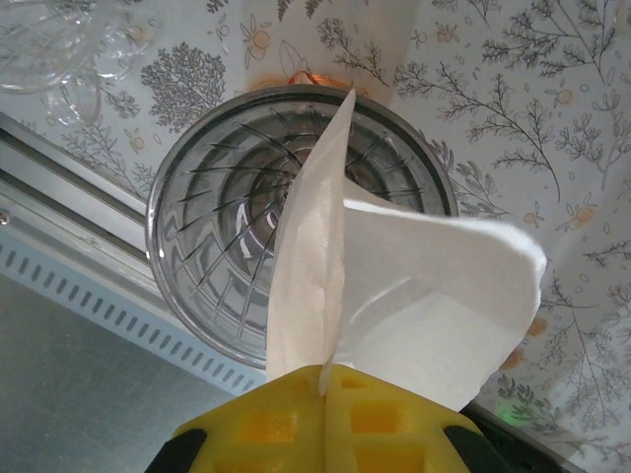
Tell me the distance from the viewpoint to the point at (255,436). The depth is 0.07 meters.
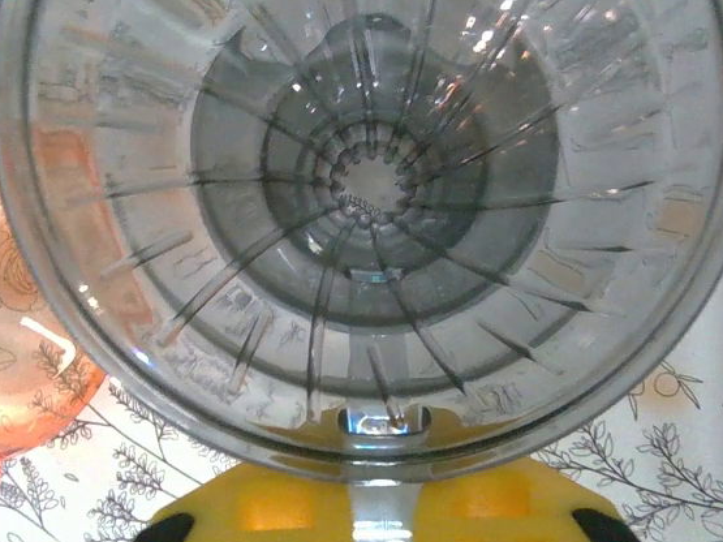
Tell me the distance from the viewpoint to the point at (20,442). The depth is 0.17 meters.
